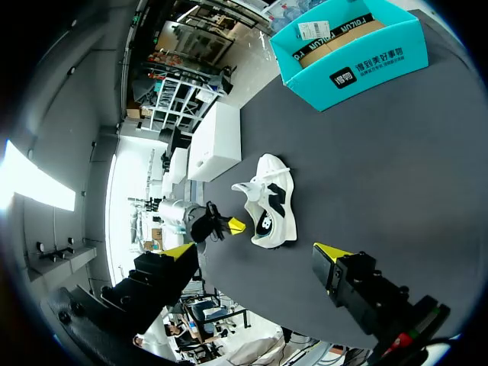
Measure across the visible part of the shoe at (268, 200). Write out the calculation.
True span ≈ 24.0 cm
Endpoints: (257, 168), (284, 242)
Span in the image = sqrt((284 - 257)^2 + (242 - 168)^2) = 79 px
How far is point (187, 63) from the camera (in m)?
2.416
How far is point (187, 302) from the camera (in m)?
1.755
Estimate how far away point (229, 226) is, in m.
0.414
